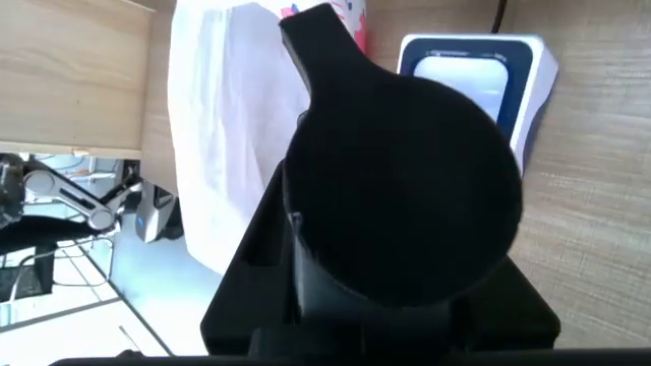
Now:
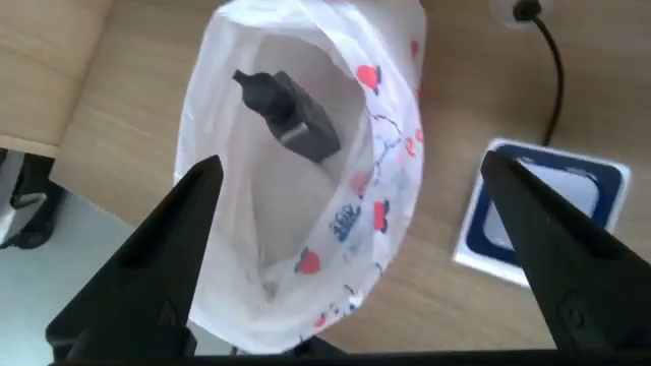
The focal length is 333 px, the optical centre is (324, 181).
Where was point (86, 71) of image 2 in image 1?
[146, 85]
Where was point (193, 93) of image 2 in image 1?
[172, 78]
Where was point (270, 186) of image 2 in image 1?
[266, 146]
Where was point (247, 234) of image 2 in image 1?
[251, 190]
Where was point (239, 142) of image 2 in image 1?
[229, 112]
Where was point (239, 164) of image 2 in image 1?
[235, 131]
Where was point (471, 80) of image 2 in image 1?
out of view
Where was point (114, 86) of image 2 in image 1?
[162, 92]
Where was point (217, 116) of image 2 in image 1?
[197, 93]
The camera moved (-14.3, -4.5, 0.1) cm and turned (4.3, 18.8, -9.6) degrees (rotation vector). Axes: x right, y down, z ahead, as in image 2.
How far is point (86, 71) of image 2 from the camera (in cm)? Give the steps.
Match in image 1: (146, 85)
Lens distortion: small
Without the rotation = (146, 85) rotated by (-4.3, -18.8, 9.6) degrees = (1, 44)
Disparity in x = 1 - 86 = -85 px
Pixels from centre = 1 - 324 = -323 px
Depth = (focal length × move right - pixels from centre × move ahead) / disparity = (333 × (-14.3) - (-323) × 0.1) / (-85) = (-4761.9 - (-32.3)) / (-85) = -4729.6 / (-85) = 55.6 cm
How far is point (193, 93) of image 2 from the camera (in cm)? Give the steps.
Match in image 1: (172, 78)
Lens distortion: small
Without the rotation = (172, 78) rotated by (-4.3, -18.8, 9.6) degrees = (41, 46)
Disparity in x = 41 - 193 = -152 px
Pixels from centre = 41 - 324 = -283 px
Depth = (focal length × move right - pixels from centre × move ahead) / disparity = (333 × (-14.3) - (-283) × 0.1) / (-152) = (-4761.9 - (-28.3)) / (-152) = -4733.6 / (-152) = 31.1 cm
